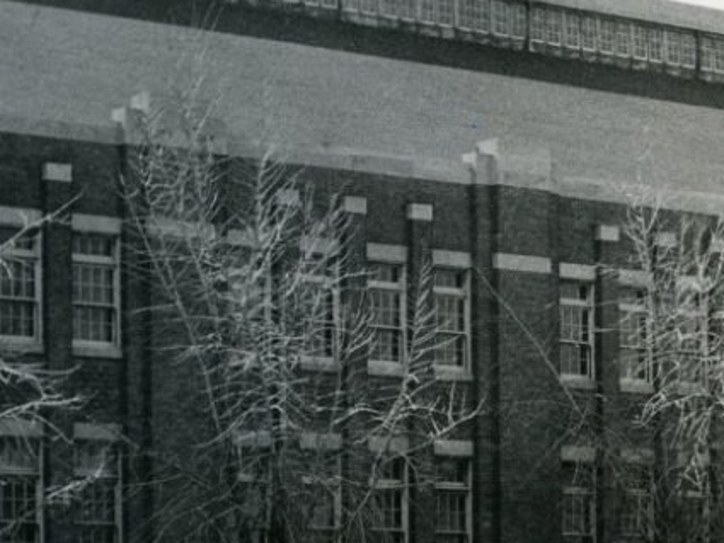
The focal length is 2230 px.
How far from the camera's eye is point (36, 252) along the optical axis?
1627 inches

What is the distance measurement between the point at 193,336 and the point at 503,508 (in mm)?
7776

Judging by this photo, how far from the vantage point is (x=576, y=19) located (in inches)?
2252

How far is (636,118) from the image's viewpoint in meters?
55.3

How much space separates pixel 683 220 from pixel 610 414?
4.45 meters

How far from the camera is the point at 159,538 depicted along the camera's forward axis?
41.2 metres

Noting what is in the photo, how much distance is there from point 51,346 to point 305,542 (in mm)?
5731

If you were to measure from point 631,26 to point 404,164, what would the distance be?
14.9m

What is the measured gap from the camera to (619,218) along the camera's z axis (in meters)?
47.4

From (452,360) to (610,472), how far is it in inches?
160

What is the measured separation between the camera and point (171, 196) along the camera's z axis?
136 ft

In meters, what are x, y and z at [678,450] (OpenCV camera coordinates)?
(6.42, 3.63, 45.12)

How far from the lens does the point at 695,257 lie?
46850 millimetres

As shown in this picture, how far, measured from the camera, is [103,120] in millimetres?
42896

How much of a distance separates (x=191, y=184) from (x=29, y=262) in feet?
10.5

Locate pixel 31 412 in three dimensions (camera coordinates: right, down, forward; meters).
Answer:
(-5.76, 2.51, 40.41)

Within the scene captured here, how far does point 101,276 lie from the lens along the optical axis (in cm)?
4226

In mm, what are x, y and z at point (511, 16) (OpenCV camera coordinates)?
(3752, -6385, 56300)
